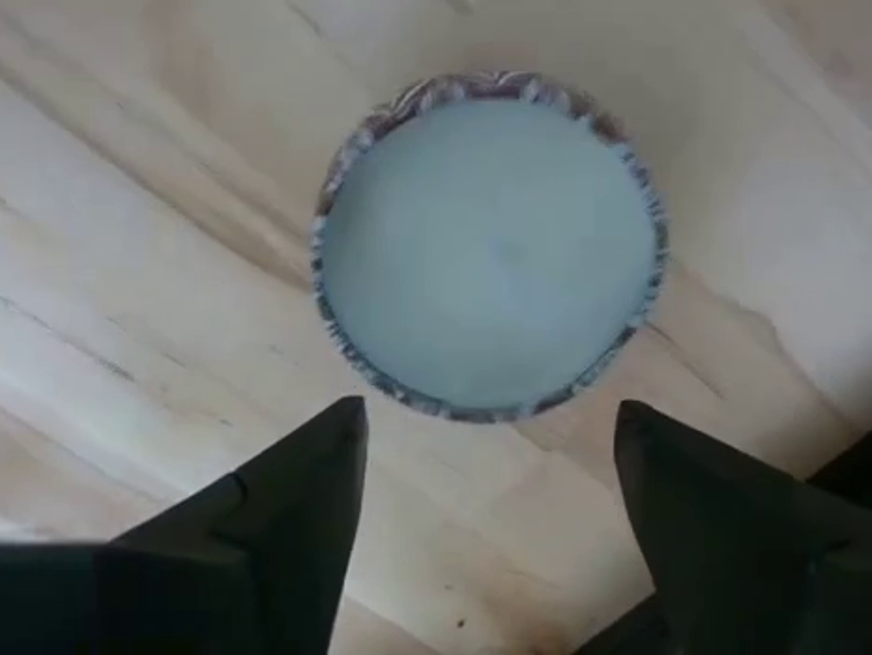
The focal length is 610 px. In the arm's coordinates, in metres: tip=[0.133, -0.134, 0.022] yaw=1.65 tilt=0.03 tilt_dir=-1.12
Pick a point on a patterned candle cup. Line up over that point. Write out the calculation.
Patterned candle cup: pixel (487, 247)
Going straight down, the gripper lands at: (489, 400)
Gap right in the picture ≈ -0.001 m
Gap up in the picture ≈ 0.029 m
Picture right, in the arm's axes = (cos(yaw), sin(yaw)) = (cos(1.65), sin(1.65)) = (-0.079, 0.997)
Picture up, in the arm's axes = (-sin(yaw), cos(yaw)) = (-0.997, -0.079)
Move = gap right * picture right + gap up * picture up = -0.001 * (-0.079, 0.997) + 0.029 * (-0.997, -0.079) = (-0.029, -0.003) m
Target = tip + move = (0.133, -0.134) + (-0.029, -0.003) = (0.104, -0.137) m
Length of the move = sqrt((-0.029)^2 + (-0.003)^2) = 0.029 m
Lined up already (within 0.02 m)? 0.029 >= 0.02, so no
